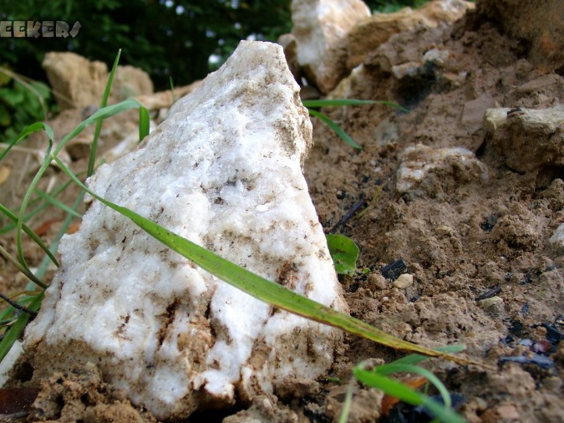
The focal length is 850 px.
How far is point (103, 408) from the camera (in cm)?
30.1
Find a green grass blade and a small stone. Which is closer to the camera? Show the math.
Green grass blade: at (263, 285), depth ~ 30.0 cm
Small stone: at (433, 168), depth ~ 39.2 cm
Depths: 30.0 < 39.2
Closer: green grass blade
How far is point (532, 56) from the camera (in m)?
0.430
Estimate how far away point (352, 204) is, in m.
0.412
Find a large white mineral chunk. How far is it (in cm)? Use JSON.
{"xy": [220, 212], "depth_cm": 33.1}
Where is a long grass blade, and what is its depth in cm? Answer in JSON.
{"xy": [101, 122], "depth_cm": 40.8}
